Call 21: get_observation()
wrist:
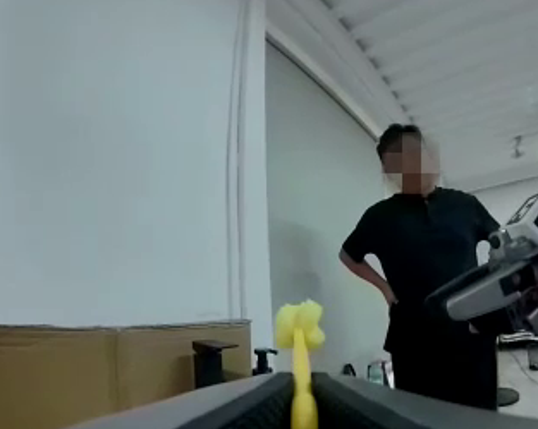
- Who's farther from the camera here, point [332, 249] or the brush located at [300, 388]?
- Point [332, 249], I'd say.
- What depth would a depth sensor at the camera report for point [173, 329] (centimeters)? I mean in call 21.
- The depth is 48.5 cm.
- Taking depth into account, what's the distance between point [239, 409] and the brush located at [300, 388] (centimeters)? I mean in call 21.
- roughly 3.7 cm
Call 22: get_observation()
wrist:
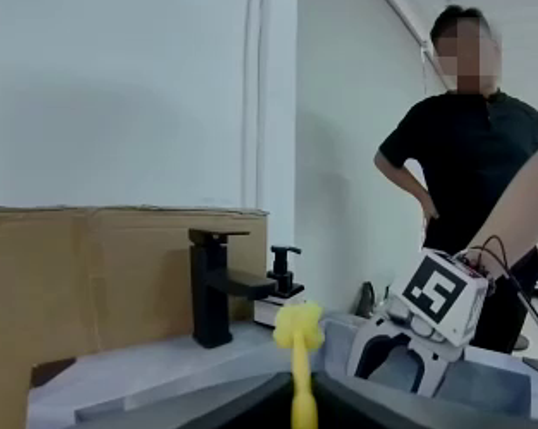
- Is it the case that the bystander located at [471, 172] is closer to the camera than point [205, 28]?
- No
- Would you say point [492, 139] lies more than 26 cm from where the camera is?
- Yes
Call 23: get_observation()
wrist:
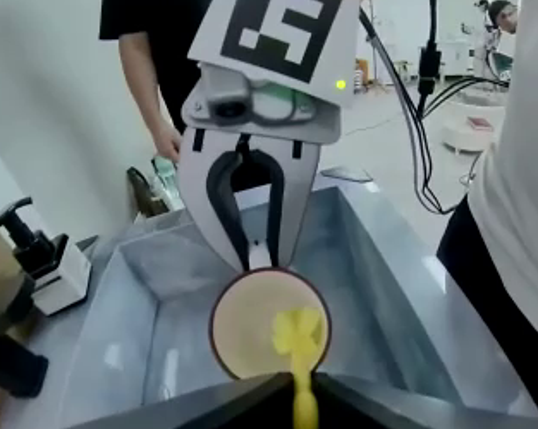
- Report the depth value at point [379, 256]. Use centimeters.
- About 24.7 cm.
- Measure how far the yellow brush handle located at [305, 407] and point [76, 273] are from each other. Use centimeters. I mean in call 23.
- It's about 32.1 cm.
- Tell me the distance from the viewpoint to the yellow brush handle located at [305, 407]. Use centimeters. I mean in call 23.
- About 8.3 cm from the camera.
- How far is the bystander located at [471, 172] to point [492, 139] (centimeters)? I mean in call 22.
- Straight line: 12.6 cm.
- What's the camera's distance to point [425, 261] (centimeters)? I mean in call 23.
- Close to 21.7 cm.
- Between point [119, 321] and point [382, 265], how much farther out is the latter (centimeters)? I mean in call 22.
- It's 104.2 cm deeper.
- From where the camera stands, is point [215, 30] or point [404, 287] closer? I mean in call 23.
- Pretty sure it's point [215, 30].
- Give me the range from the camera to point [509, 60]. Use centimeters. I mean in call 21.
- I'd estimate 165.3 cm.
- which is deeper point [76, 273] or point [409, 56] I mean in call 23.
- It's point [409, 56].
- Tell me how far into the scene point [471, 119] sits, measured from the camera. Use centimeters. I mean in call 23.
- Maybe 204.3 cm.
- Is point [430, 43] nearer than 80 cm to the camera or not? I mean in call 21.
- No
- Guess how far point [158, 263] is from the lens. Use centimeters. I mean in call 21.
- Somewhere near 54.2 cm.
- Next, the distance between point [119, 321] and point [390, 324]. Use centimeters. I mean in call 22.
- They're about 37.0 cm apart.
